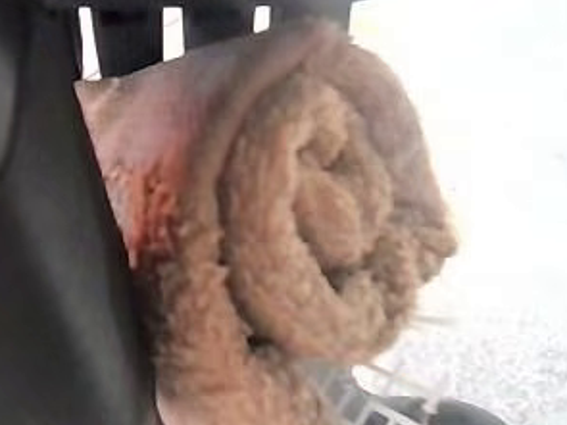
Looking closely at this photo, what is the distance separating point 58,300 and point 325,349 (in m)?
0.037

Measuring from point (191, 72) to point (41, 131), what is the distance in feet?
0.104

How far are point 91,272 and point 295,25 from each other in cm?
4.4

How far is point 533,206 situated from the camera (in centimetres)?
57.6

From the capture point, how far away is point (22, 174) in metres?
0.059

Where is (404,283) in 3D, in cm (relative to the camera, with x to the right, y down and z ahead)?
(1.7, 1.0, 9.2)

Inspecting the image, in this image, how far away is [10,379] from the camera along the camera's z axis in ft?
0.237

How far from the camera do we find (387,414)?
0.459 ft

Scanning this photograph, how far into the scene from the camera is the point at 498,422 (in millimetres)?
428

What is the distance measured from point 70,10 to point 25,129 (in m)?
0.018

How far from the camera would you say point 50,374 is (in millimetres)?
75

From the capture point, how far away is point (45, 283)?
68 mm

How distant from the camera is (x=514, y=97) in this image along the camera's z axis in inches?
26.86

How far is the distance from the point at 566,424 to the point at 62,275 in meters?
0.458

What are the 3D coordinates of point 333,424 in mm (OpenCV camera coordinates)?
(7, 33, 99)

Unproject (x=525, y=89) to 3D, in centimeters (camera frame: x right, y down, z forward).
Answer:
(25.1, -13.4, 68.4)

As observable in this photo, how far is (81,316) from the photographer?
74 mm
